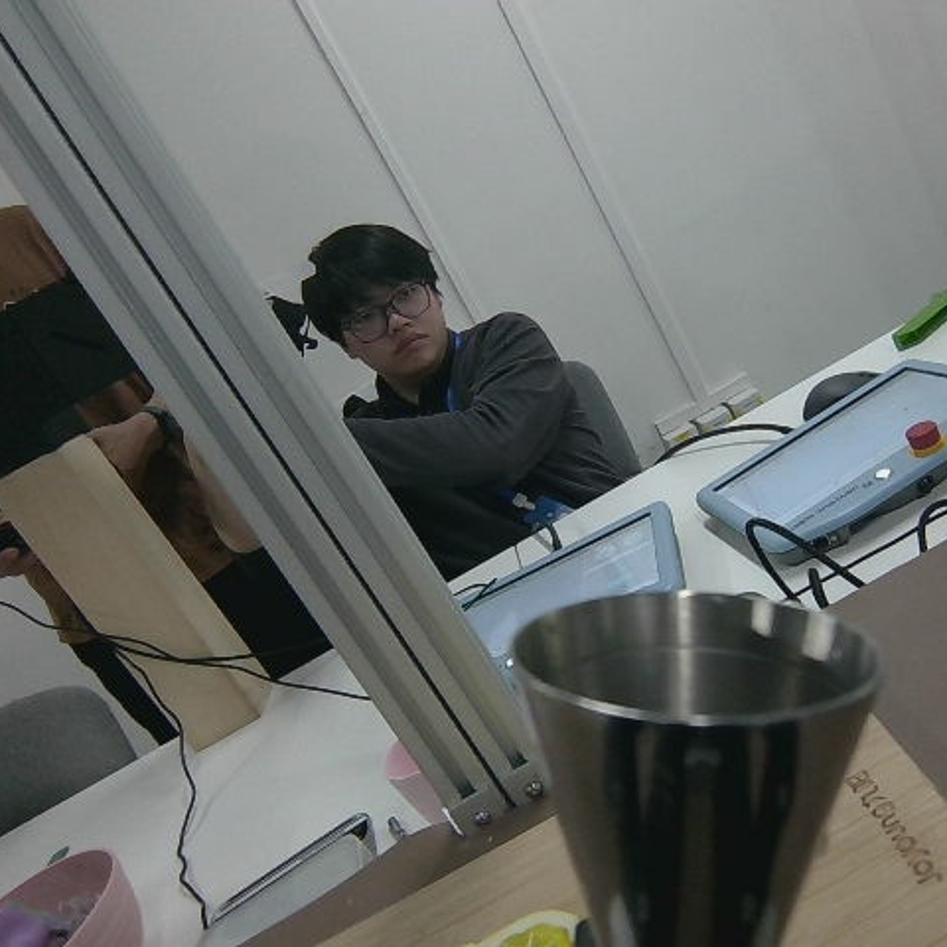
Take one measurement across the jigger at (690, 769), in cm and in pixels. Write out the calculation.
Real size ≈ 4.4 cm
Opposite edges: (547, 769), (845, 769)
Size in the image = 845 - 547 = 298 px
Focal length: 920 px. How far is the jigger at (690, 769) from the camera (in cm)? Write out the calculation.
Distance = focal length · real size / size in the image = 920 · 4.4 / 298 = 13.6 cm
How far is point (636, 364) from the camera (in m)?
2.449
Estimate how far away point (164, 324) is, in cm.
41.9
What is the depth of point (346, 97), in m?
2.152
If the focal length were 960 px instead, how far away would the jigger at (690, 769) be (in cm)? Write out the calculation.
Distance = focal length · real size / size in the image = 960 · 4.4 / 298 = 14.2 cm
